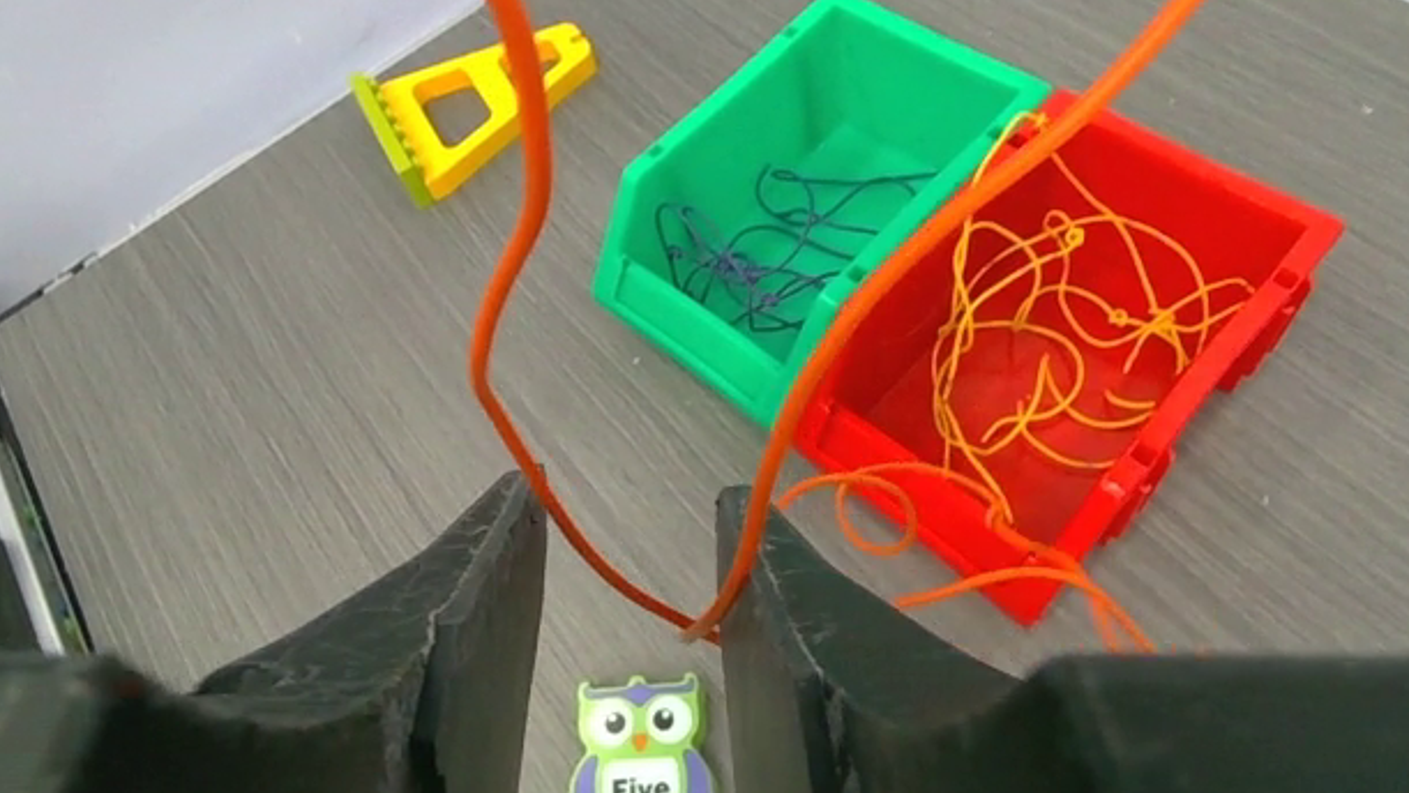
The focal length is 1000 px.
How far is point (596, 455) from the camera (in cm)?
46.4
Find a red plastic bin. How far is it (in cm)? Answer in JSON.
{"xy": [1255, 233], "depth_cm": 37.6}
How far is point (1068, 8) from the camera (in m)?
0.54
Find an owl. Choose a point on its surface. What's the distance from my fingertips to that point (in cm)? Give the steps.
Where the fingertips would meet: at (626, 501), depth ~ 14.9 cm
Owl: at (644, 782), depth ~ 36.9 cm
Ahead = object depth - fingertip depth = 36.9 - 14.9 = 22.0 cm
Right of the fingertips ~ 0.2 cm
Down from the fingertips ~ 12.9 cm
Distance = sqrt(ahead**2 + right**2 + down**2) = sqrt(22.0**2 + 0.2**2 + 12.9**2) = 25.5 cm
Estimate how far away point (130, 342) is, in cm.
56.4
